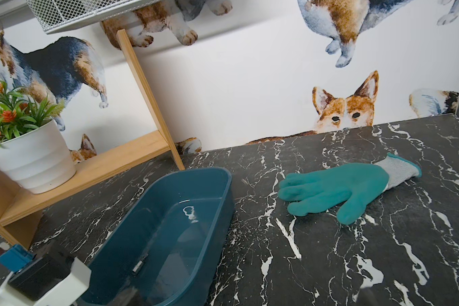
To come in line with the gripper, should the glove be moved right or left in this photo?
left
Determine if the glove sits right or left of the dark blue storage box at pixel (x=170, y=233) in the picture.
right
Tell me whether the glove needs to go down or up in the image to reach the dark blue storage box at pixel (x=170, y=233).
down
